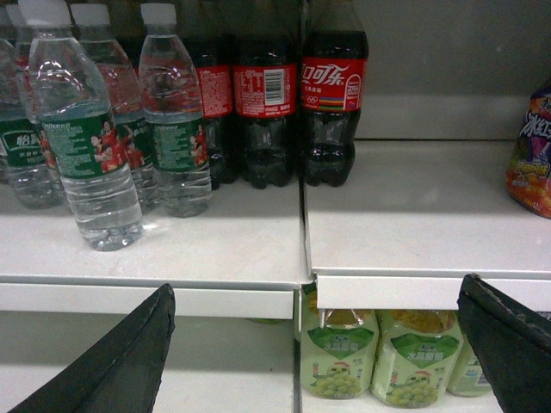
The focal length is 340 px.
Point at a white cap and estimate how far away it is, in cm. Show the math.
Location: (156, 13)
Opposite edges: (141, 13), (176, 13)
Size in pixels = 176 - 141 = 35 px
Real size ~ 3.1 cm
Depth = focal length * real size / size in pixels = 340 * 3.1 / 35 = 30.1 cm
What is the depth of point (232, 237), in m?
0.381
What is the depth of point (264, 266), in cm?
34.0
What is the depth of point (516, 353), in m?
0.077
